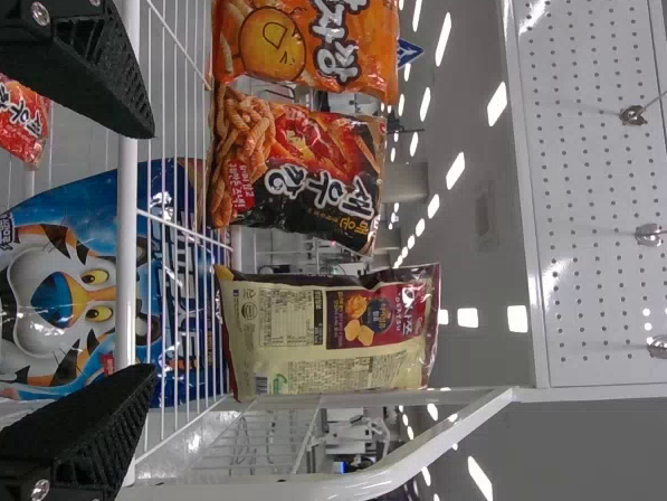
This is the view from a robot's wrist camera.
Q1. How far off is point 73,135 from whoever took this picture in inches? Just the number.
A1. 22.9

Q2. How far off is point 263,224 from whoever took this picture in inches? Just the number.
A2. 18.8

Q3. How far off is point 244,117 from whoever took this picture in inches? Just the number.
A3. 18.2

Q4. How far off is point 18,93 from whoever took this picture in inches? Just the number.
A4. 19.0

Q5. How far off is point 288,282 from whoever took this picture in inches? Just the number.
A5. 18.1

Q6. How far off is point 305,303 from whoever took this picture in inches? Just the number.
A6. 17.7

